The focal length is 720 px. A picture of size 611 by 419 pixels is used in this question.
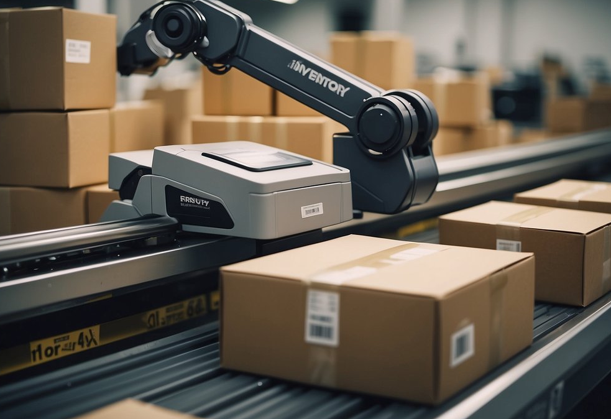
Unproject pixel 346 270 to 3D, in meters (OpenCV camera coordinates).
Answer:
(0.07, 0.11, 1.30)

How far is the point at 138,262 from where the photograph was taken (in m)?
1.59

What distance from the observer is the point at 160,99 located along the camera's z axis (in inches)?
176

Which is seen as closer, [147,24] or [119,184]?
[119,184]

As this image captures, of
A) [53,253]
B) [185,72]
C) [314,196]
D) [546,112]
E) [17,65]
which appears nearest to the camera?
[53,253]

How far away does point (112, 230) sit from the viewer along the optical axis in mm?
1612

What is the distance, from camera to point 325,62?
2059mm

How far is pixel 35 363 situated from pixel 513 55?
12575 mm

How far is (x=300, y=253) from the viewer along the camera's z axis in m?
1.44

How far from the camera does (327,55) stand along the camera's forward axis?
1097 centimetres

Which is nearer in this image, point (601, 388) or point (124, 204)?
point (124, 204)

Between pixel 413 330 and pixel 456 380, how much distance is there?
0.14 metres

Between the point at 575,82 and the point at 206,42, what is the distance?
34.3 feet

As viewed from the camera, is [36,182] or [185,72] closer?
[36,182]

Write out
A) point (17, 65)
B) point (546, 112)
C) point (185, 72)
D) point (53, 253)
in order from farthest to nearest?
1. point (185, 72)
2. point (546, 112)
3. point (17, 65)
4. point (53, 253)

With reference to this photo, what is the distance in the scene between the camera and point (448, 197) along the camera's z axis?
2.85 m

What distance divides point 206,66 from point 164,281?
0.71 metres

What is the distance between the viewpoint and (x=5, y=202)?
89.7 inches

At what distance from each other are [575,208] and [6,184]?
177cm

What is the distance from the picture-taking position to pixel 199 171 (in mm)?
1659

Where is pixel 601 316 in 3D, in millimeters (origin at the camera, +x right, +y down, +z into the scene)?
(693, 249, 1690)

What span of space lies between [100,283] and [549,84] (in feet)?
35.2

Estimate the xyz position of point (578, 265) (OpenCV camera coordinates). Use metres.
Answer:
(0.66, 0.14, 1.74)
